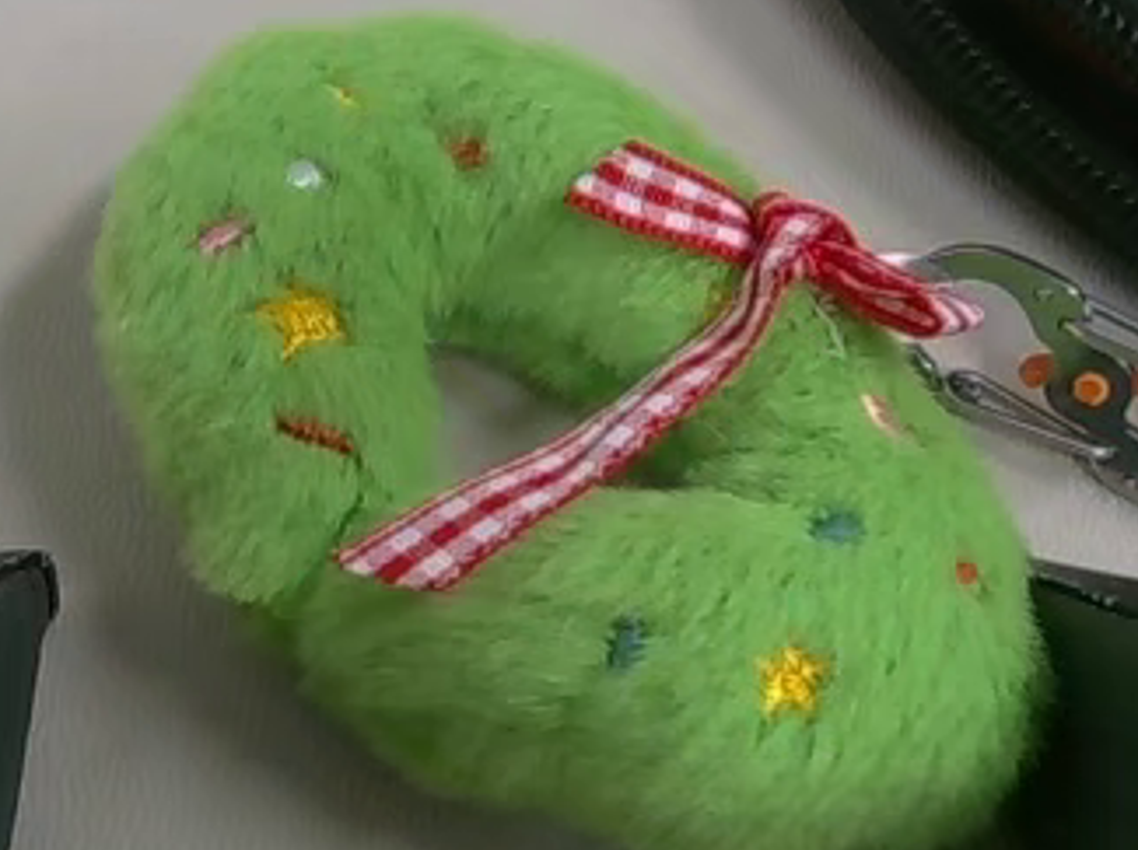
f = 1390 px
### How much does the green plush wreath charm measure along its longest side?
3.0 in

### I need the width of the green plush wreath charm.
2.0 in

### How far is the green plush wreath charm at (719, 634) located from the red-and-white strip at (789, 243)?
1.2 in

